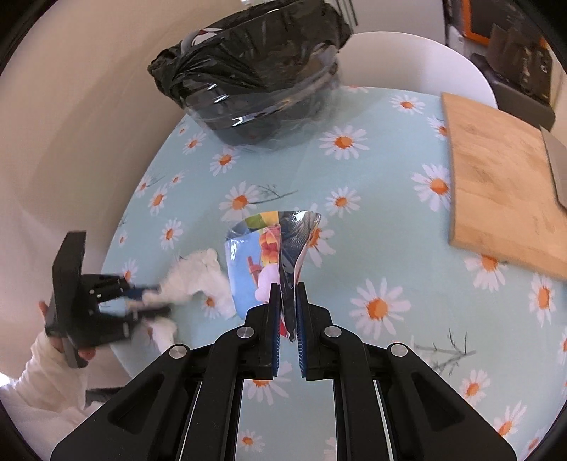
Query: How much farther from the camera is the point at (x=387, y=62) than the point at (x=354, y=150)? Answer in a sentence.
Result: The gap is 39 millimeters.
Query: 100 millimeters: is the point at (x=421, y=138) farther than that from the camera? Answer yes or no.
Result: yes
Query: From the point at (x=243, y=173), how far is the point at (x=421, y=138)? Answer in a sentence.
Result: That's roughly 250 millimeters.
